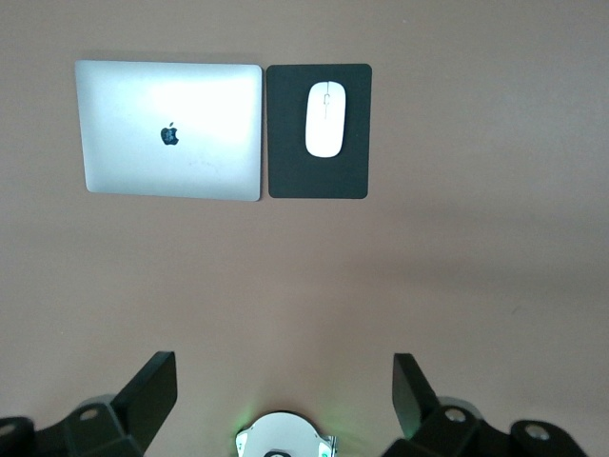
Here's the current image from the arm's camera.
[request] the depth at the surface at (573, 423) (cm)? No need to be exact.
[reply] 68 centimetres
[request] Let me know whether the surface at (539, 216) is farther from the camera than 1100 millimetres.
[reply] No
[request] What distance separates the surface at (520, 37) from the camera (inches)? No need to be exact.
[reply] 21 inches
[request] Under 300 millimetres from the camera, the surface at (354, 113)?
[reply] No
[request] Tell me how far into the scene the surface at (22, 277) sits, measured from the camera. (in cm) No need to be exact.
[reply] 68 centimetres
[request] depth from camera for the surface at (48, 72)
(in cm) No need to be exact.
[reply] 60 centimetres
